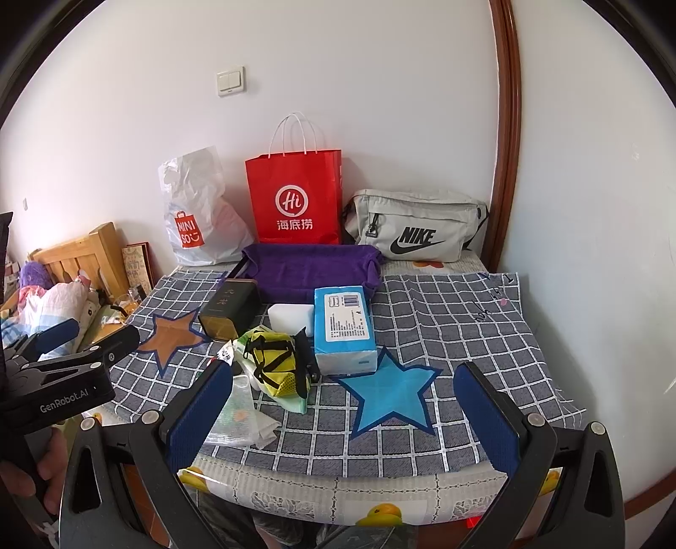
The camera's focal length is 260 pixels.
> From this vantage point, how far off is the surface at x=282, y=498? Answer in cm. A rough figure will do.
23 centimetres from the camera.
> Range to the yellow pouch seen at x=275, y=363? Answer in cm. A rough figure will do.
Close to 35 centimetres.
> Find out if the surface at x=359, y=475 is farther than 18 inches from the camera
no
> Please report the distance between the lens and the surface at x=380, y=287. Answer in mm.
The surface at x=380, y=287 sits about 573 millimetres away.
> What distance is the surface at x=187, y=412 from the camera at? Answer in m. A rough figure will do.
It's 0.07 metres away.
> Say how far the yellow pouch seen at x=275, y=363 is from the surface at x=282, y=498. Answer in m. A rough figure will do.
They're about 0.19 metres apart.
